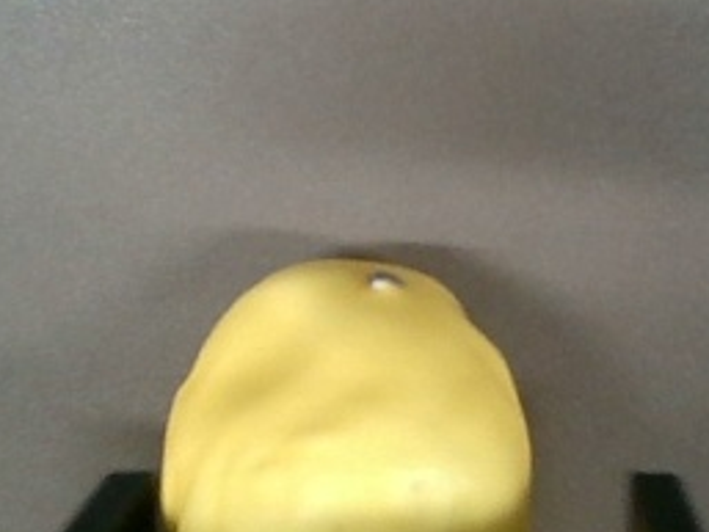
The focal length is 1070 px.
Ranking the point at <139, 453> and the point at <390, 392> by depth, the farther comes out as the point at <139, 453>.
From the viewpoint of this photo, the point at <351, 412> is 13.5 cm away.
As the crow flies, the point at <351, 412> to the point at <139, 453> is 6.0 cm.
